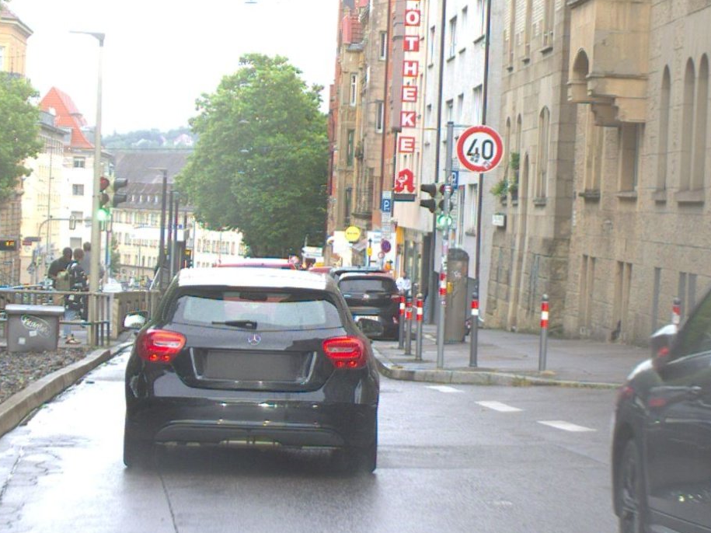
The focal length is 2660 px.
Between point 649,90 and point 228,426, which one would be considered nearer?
point 228,426

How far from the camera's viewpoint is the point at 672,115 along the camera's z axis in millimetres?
43297

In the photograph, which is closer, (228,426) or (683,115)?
(228,426)

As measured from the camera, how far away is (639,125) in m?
46.2

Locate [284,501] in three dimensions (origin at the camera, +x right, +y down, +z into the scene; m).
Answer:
(-0.44, 1.42, 16.15)

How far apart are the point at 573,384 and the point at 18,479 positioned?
12931 millimetres

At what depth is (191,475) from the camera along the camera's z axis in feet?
58.1

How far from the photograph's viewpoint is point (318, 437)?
17603 millimetres

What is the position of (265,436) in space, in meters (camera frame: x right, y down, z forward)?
(-0.60, 1.12, 17.62)

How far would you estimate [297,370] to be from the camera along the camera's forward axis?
17626 millimetres

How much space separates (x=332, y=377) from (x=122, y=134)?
26.7 meters

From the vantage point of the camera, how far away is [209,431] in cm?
1751

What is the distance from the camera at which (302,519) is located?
1534 cm

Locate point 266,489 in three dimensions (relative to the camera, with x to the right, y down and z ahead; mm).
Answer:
(-586, 1461, 17520)

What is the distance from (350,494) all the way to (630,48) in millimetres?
26807

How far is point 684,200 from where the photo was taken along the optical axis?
136ft

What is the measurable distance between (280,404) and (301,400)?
0.26 m

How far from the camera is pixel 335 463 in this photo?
17.7 metres

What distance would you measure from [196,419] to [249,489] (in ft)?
1.91

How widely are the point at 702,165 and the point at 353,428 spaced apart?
75.2ft
